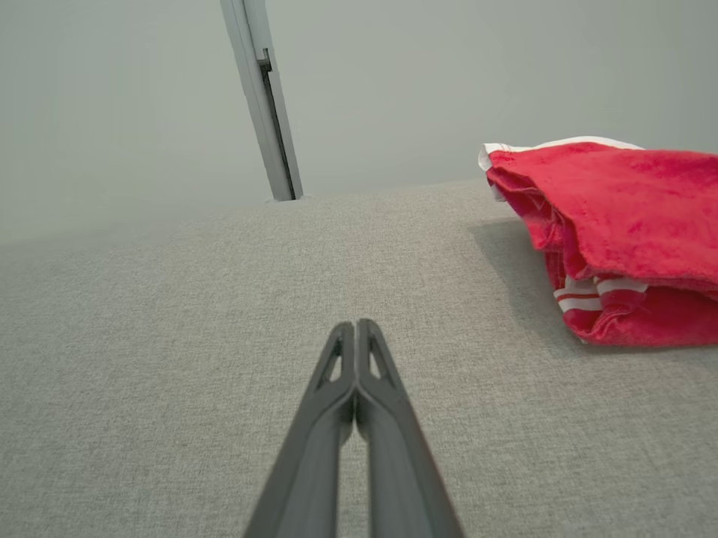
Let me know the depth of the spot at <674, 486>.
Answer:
Approximately 136 mm.
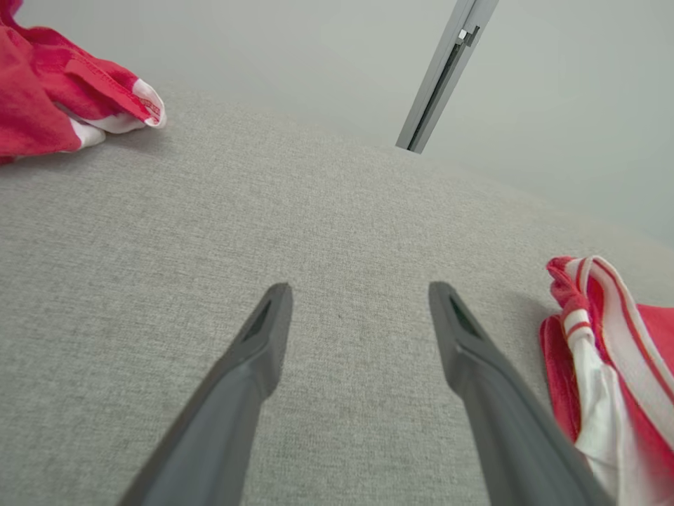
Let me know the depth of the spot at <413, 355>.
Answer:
Approximately 186 mm.
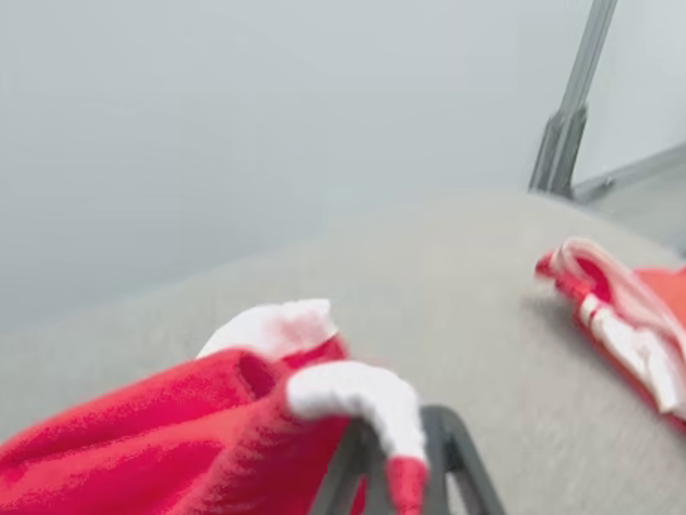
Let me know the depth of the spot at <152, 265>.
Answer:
Approximately 827 mm.
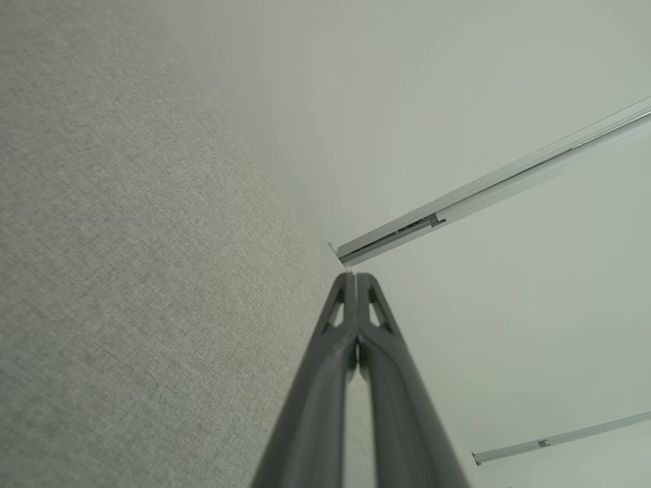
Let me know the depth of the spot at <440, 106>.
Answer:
Approximately 648 mm.
